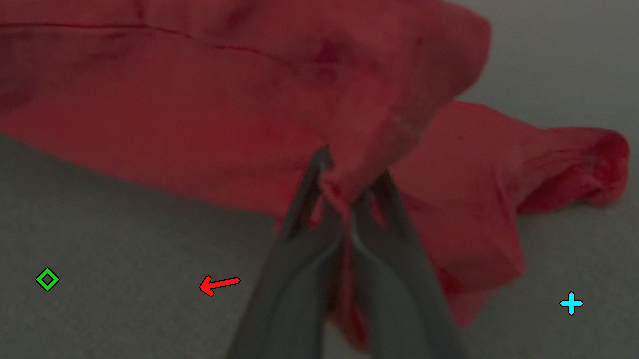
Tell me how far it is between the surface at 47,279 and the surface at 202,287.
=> 7.4 centimetres
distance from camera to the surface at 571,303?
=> 22.7 centimetres
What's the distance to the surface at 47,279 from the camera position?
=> 24.8 centimetres
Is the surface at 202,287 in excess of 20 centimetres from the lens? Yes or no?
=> yes
